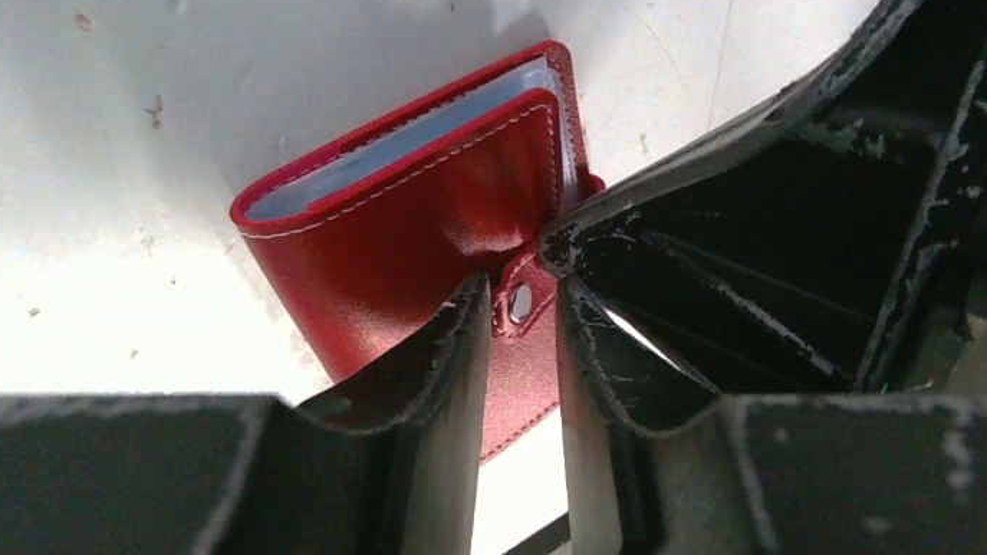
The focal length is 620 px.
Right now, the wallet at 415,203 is 3.5cm from the gripper tips.
